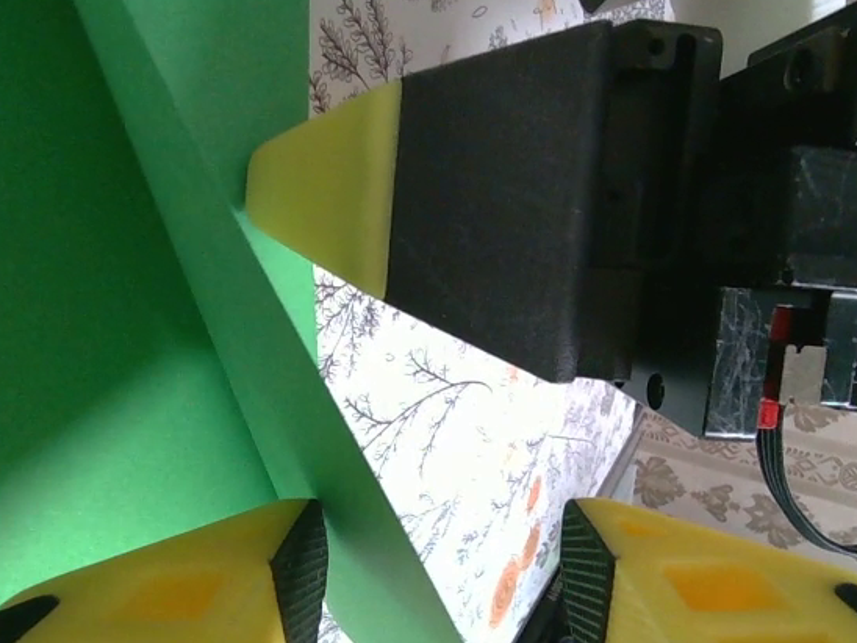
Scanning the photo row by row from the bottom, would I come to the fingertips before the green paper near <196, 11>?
Yes.
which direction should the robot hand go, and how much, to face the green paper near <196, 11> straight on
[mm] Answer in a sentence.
You'd go 43mm left and 71mm up.
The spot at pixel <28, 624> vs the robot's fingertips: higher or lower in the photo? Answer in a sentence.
In the photo, the spot at pixel <28, 624> appears lower than the robot's fingertips.
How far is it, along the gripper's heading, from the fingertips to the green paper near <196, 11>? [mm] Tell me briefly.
Roughly 48mm.
